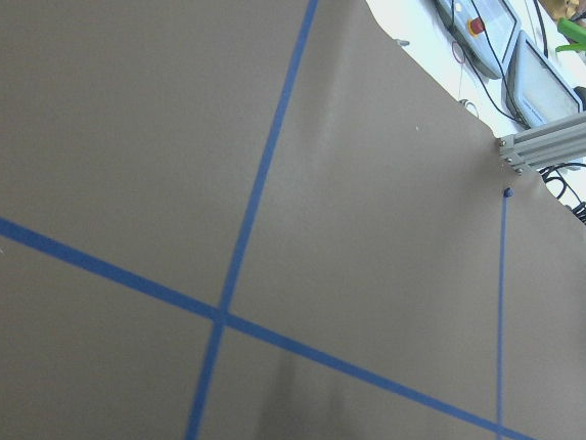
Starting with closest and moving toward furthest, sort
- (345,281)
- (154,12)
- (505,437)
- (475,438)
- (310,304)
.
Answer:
1. (154,12)
2. (310,304)
3. (345,281)
4. (475,438)
5. (505,437)

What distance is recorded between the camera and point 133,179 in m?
0.350

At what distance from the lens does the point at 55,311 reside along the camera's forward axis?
301mm

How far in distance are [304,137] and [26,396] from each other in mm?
316

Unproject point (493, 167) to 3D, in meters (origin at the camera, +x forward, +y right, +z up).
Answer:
(0.704, 0.295, 0.078)

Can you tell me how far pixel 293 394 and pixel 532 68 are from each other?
3.427ft

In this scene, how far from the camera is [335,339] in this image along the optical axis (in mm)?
447

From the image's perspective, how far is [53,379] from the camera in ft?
0.962

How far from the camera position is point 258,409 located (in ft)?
1.246

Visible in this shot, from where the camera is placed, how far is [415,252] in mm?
549

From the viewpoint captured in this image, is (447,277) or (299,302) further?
(447,277)

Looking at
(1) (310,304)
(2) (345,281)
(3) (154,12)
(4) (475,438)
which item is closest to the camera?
(3) (154,12)

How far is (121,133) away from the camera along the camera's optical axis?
1.150 ft

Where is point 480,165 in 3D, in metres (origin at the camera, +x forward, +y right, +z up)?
(0.680, 0.266, 0.078)

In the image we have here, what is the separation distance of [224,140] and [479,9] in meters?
0.814

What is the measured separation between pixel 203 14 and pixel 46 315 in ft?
0.922

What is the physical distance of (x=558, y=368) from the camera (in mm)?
710

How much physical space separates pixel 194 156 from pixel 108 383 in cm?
18.1

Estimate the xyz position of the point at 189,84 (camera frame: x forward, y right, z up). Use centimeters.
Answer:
(39.7, -8.7, 11.4)

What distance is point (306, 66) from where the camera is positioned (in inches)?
19.36

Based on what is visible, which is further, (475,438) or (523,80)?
(523,80)

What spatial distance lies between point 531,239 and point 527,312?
4.68 inches

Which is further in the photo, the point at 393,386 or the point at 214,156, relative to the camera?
the point at 393,386
